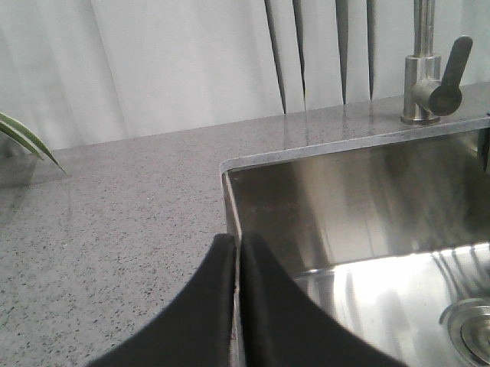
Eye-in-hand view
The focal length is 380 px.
[request] How far forward is the plant leaf at x=40, y=143, measured from the fingertips along where the gripper points? Use cm. Return JSON.
[reply] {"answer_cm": 36.6}
[request] How should I move, left or right, to get my gripper in line with the plant leaf at x=40, y=143? Return JSON.
[reply] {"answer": "left"}
